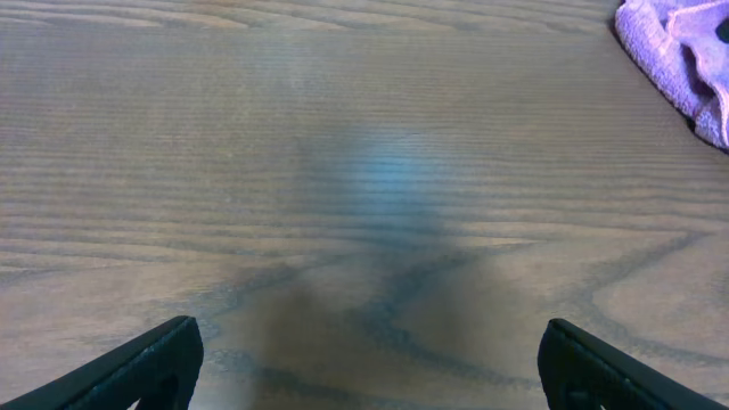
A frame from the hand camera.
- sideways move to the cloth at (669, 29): 24.6 cm to the right
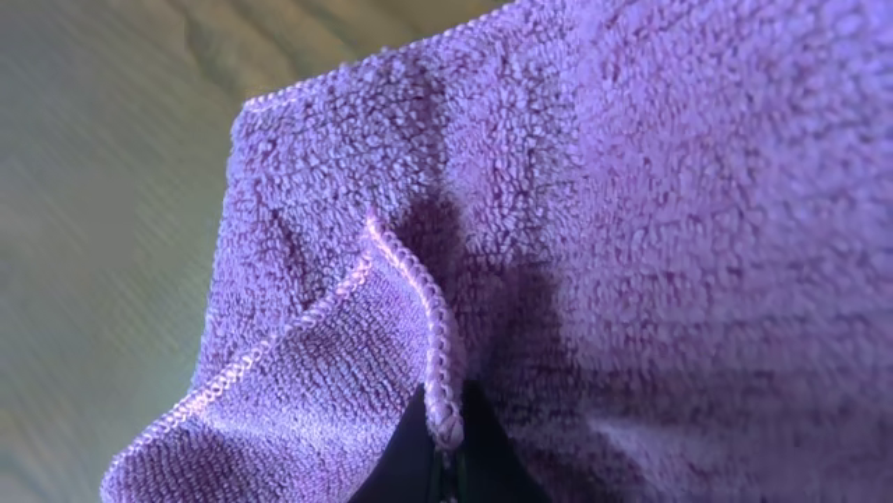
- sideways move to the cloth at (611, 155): 3.4 cm to the right
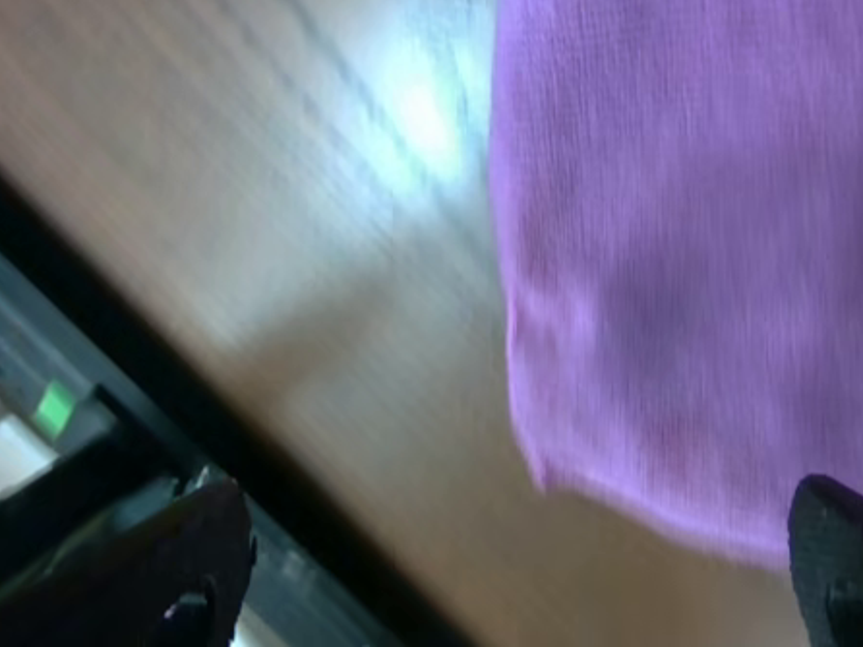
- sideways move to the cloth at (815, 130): 5.9 cm to the right
